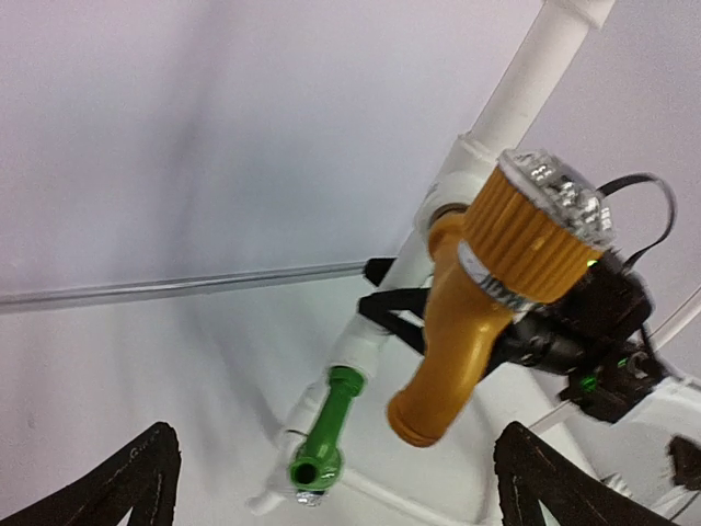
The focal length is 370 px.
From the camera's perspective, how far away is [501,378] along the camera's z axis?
2.406 ft

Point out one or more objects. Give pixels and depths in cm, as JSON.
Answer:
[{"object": "green faucet", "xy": [329, 422], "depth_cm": 24.1}]

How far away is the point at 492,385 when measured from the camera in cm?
71.3

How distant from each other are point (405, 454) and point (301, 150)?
514 mm

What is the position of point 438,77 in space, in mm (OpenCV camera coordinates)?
(166, -304, 572)

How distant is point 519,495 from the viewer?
3.09 inches

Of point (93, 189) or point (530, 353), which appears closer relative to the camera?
point (530, 353)

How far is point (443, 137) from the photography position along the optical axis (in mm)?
688

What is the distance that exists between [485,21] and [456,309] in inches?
24.19

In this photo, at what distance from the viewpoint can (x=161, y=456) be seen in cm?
8.0

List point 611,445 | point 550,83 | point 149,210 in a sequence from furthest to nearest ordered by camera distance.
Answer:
point 611,445, point 149,210, point 550,83

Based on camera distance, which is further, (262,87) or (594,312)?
(262,87)

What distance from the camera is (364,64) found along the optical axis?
499 millimetres

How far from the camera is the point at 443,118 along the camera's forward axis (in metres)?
0.651

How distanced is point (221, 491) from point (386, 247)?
630mm

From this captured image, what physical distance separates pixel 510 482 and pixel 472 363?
0.038 meters

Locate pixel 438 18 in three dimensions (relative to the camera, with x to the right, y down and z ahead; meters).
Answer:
(0.150, -0.367, 0.482)

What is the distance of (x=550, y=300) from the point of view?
9.8cm
